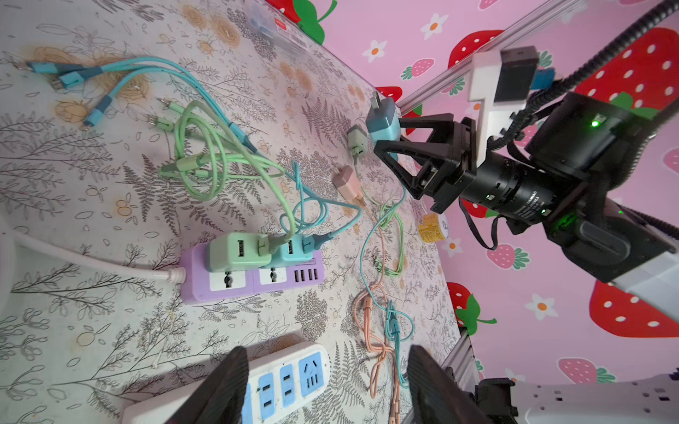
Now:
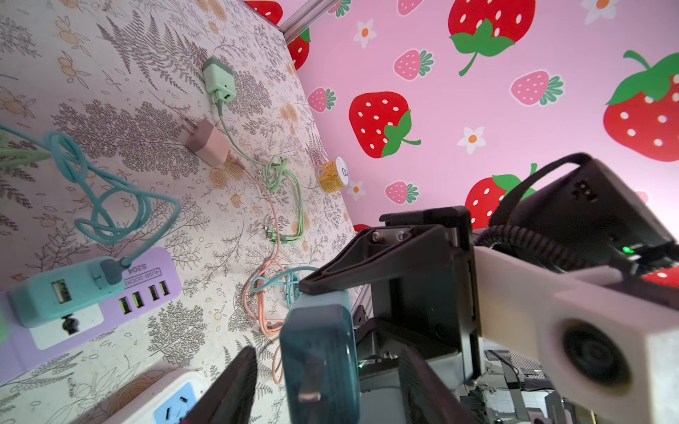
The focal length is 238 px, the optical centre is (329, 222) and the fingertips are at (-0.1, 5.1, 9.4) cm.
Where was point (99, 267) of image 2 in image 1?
[311, 237]
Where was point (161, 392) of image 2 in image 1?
[304, 349]
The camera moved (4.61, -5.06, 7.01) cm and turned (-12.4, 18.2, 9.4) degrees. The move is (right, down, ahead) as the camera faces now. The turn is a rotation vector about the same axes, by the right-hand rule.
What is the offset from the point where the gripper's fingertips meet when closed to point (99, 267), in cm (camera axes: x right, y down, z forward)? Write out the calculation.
In image 1: (311, 237)
Lens distortion: small
With the camera's turn undone = (311, 237) rotated by (12.4, -18.2, -9.4) degrees = (228, 194)
Disparity in x = 228 - 99 = 129 px
Pixels from centre = 228 - 329 = -101 px
Depth = (focal length * move right - pixels from centre * move ahead) / disparity = (238 * 4.61 - (-101) * 7.01) / 129 = (1097.18 - (-708.01)) / 129 = 1805.19 / 129 = 14.0 cm
Right of the camera: about -13.6 cm
Down from the camera: about 2.5 cm
From the fingertips = (right, down, depth) - fingertips = (-13.6, 2.5, 14.0) - (-0.1, 5.1, 9.4) = (-13.5, -2.6, 4.6) cm
Is that point where the fingertips would close? no
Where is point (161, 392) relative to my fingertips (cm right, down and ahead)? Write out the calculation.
In image 1: (304, 349)
Lens distortion: small
With the camera's turn undone = (304, 349) rotated by (12.4, -18.2, -9.4) degrees = (246, 303)
Disparity in y = 303 - 392 = -89 px
Pixels from centre = 303 - 222 = 81 px
Depth = (focal length * move down - pixels from centre * move ahead) / disparity = (238 * (-5.06) - 81 * 7.01) / (-89) = (-1204.28 - 567.81) / (-89) = -1772.09 / (-89) = 19.9 cm
Right of the camera: about -14.1 cm
Down from the camera: about 13.4 cm
From the fingertips = (right, down, depth) - fingertips = (-14.1, 13.4, 19.9) - (-0.1, 5.1, 9.4) = (-14.0, 8.3, 10.5) cm
Is that point where the fingertips would close? no
